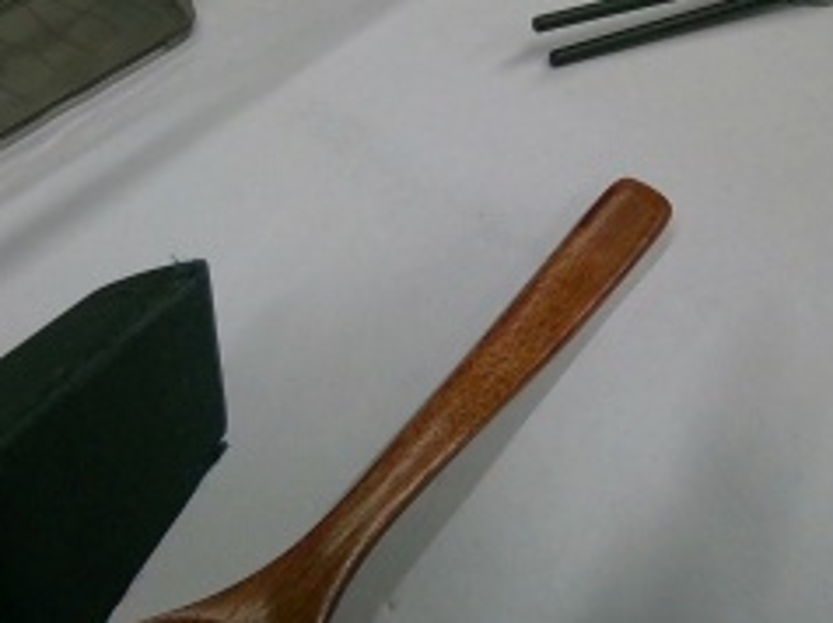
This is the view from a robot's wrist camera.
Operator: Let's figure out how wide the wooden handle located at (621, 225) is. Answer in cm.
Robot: 1.1 cm or so.
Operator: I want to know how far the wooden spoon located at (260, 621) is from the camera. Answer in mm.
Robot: That's 112 mm.
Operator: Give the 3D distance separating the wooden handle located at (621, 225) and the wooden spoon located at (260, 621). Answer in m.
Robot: Roughly 0.103 m in a straight line.
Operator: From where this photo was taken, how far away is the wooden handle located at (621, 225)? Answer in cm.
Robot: 16.9 cm.
